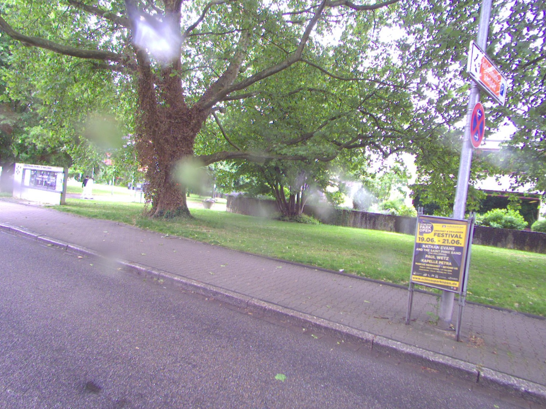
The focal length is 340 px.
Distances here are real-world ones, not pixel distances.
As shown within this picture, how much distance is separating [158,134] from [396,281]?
9.46 meters

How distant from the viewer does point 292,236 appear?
14.2m

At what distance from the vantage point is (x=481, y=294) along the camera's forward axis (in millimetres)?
6552

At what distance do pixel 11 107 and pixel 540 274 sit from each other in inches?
1589

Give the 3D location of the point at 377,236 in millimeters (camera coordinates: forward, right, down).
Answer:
(19093, 5979, 1742)

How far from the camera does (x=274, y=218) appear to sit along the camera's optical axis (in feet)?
85.9

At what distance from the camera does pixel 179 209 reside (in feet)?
44.4

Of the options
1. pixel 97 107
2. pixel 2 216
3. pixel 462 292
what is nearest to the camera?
pixel 462 292

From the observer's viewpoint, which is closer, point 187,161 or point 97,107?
point 187,161

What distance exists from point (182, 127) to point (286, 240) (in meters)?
5.72

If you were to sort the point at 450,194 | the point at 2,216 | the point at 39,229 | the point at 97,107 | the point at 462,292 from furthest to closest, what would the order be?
the point at 97,107, the point at 450,194, the point at 2,216, the point at 39,229, the point at 462,292

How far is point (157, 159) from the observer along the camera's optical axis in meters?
12.8

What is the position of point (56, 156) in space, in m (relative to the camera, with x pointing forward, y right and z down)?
(30.03, -19.10, -4.08)

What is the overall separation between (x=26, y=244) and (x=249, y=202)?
71.8ft

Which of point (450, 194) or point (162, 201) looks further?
point (450, 194)

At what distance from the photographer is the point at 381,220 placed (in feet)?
82.6

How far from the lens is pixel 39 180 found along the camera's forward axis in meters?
17.5

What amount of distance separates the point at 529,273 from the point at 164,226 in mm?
11938

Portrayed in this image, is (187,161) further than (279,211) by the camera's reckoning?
No

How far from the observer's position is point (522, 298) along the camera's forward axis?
21.1 feet

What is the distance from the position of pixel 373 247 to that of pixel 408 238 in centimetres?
771

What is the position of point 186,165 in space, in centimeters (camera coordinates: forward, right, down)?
(1370, -348, -150)

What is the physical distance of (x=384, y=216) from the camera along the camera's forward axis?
25116 mm
